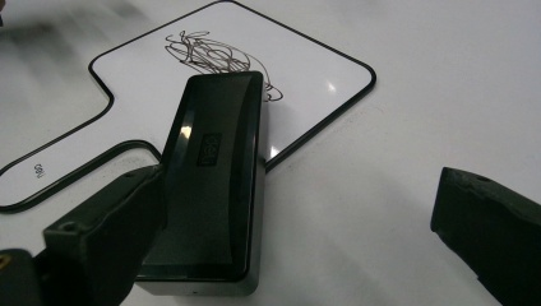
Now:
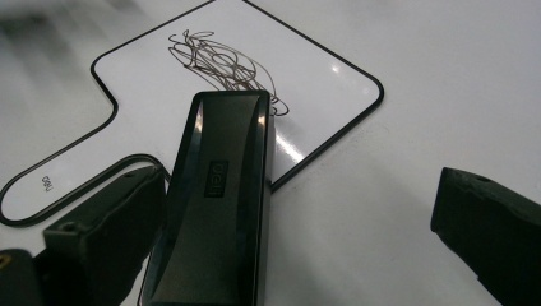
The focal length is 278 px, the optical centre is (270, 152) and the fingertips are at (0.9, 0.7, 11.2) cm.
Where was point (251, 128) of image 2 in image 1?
[245, 104]
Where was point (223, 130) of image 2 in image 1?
[217, 107]
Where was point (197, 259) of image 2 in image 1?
[188, 223]
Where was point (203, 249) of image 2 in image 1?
[195, 213]
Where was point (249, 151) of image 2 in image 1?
[242, 125]
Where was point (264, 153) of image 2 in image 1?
[257, 127]
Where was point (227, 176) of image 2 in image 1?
[220, 146]
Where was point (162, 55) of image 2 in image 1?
[159, 53]
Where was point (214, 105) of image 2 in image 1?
[208, 86]
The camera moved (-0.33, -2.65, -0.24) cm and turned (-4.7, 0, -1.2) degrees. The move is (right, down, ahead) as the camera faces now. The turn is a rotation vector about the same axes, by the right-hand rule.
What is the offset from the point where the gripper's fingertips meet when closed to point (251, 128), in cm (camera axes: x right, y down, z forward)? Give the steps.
Same point in image 1: (245, 104)
Lens distortion: small
Corrected for the turn = (245, 104) rotated by (4.7, 0, 1.2) degrees = (246, 80)
Parallax in y = 80 - 128 = -48 px
Pixels from centre = 80 - 152 = -72 px
Depth = (focal length * move down - pixels from centre * move ahead) / parallax = (278 * (-2.65) - (-72) * (-0.24)) / (-48) = (-736.7 - 17.28) / (-48) = -753.98 / (-48) = 15.7 cm
Right of the camera = (x - centre x) * depth / focal length = (251 - 270) * 15.7 / 278 = -1.1 cm
Down from the camera = (y - centre y) * depth / focal length = (128 - 152) * 15.7 / 278 = -1.4 cm
From the fingertips = (right, down, depth) - fingertips = (-1.1, -1.4, 15.7) - (0.9, 0.7, 11.2) = (-2.0, -2.1, 4.5) cm
Between the fingers? no
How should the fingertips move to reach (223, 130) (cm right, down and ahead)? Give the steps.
Same point in image 1: (217, 107)
Lens distortion: small
Corrected for the turn = (217, 107) rotated by (4.7, 0, 1.2) degrees = (217, 82)
Parallax in y = 82 - 130 = -48 px
Pixels from centre = 82 - 152 = -70 px
Depth = (focal length * move down - pixels from centre * move ahead) / parallax = (278 * (-2.65) - (-70) * (-0.24)) / (-48) = (-736.7 - 16.8) / (-48) = -753.5 / (-48) = 15.7 cm
Right of the camera = (x - centre x) * depth / focal length = (223 - 270) * 15.7 / 278 = -2.7 cm
Down from the camera = (y - centre y) * depth / focal length = (130 - 152) * 15.7 / 278 = -1.2 cm
From the fingertips = (right, down, depth) - fingertips = (-2.7, -1.2, 15.7) - (0.9, 0.7, 11.2) = (-3.6, -1.9, 4.5) cm
Between the fingers? no
